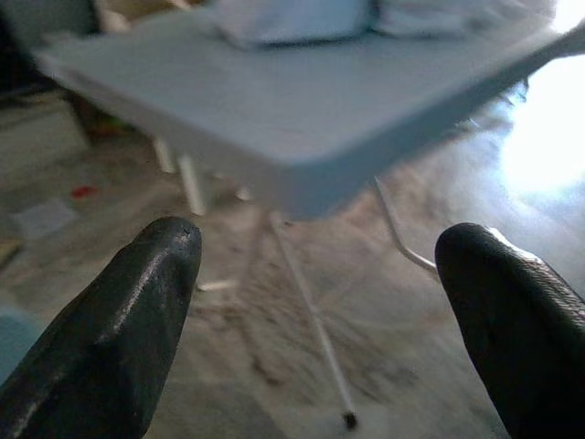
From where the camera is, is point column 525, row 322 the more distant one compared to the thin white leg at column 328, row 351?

no

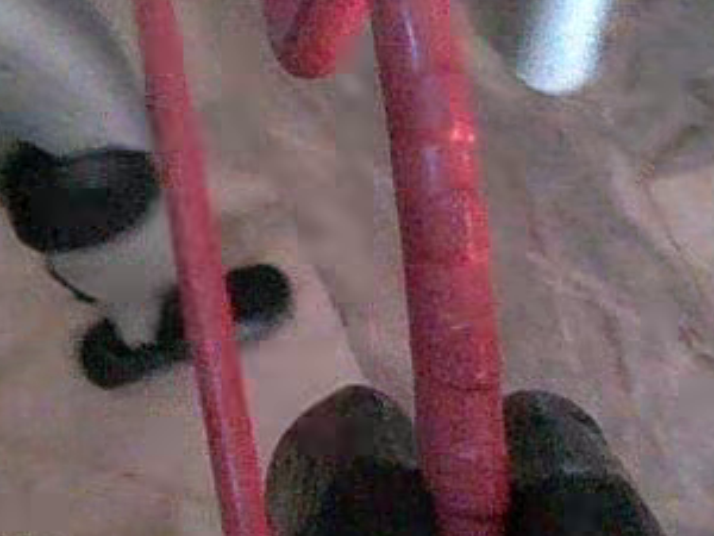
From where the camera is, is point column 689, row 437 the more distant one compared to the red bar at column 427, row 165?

yes

